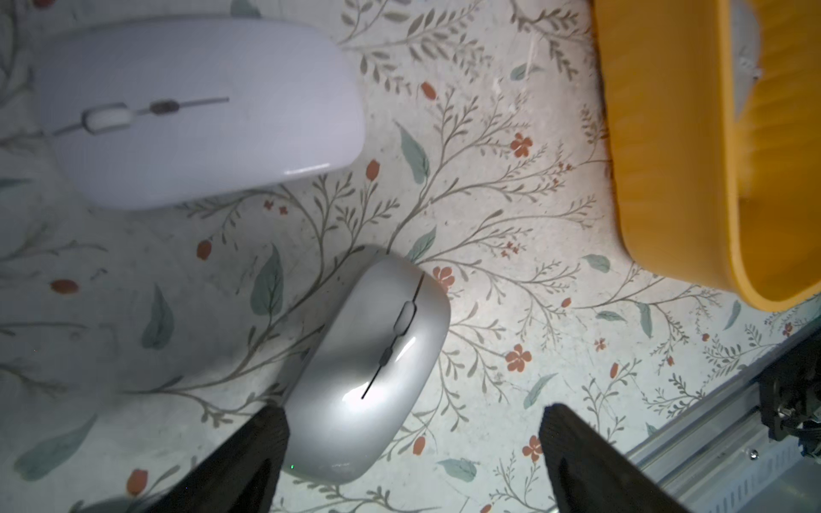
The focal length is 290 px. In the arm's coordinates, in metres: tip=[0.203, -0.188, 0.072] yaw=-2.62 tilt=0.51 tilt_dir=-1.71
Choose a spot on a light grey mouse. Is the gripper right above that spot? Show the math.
Light grey mouse: at (349, 401)
Where the gripper would land: (383, 366)
Gap right in the image ≈ -0.016 m
Gap up in the image ≈ -0.013 m
Image right, in the arm's axes = (cos(yaw), sin(yaw)) = (cos(-2.62), sin(-2.62)) = (-0.867, -0.498)
Image up, in the arm's axes = (-sin(yaw), cos(yaw)) = (0.498, -0.867)
Move = gap right × image right + gap up × image up = -0.016 × (-0.867, -0.498) + (-0.013) × (0.498, -0.867) = (0.007, 0.019) m
Target = tip + move = (0.203, -0.188) + (0.007, 0.019) = (0.210, -0.169) m
Length of the move = √(0.007² + 0.019²) = 0.02025 m
Lined up (within 0.02 m)? 0.02025 ≥ 0.02, so no
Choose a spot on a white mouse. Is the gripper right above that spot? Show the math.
White mouse: at (184, 109)
Where the gripper would land: (383, 366)
Gap right in the image ≈ -0.071 m
Gap up in the image ≈ 0.096 m
Image right, in the arm's axes = (cos(yaw), sin(yaw)) = (cos(-2.62), sin(-2.62)) = (-0.867, -0.498)
Image up, in the arm's axes = (-sin(yaw), cos(yaw)) = (0.498, -0.867)
Move = gap right × image right + gap up × image up = -0.071 × (-0.867, -0.498) + 0.096 × (0.498, -0.867) = (0.109, -0.048) m
Target = tip + move = (0.203, -0.188) + (0.109, -0.048) = (0.312, -0.236) m
Length of the move = √(0.109² + (-0.048)²) = 0.119 m
Lined up (within 0.02 m)? 0.119 ≥ 0.02, so no
